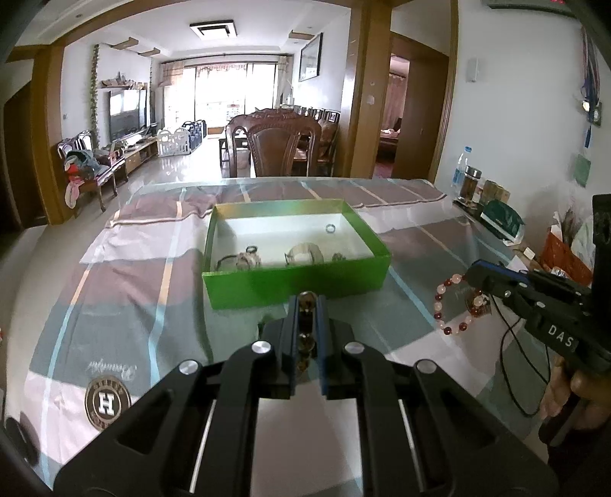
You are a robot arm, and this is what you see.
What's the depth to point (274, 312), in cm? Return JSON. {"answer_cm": 32}
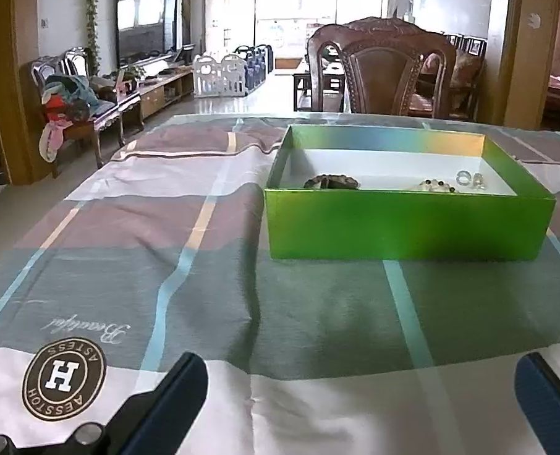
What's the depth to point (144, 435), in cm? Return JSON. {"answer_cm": 7}
